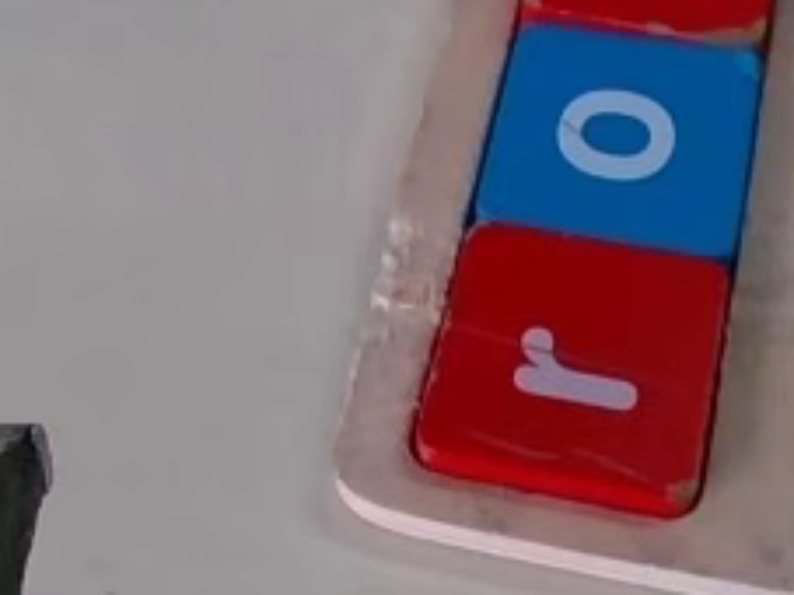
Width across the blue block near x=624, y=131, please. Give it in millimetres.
30
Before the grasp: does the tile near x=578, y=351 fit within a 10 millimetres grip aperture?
no
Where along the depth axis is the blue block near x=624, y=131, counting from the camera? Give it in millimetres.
164
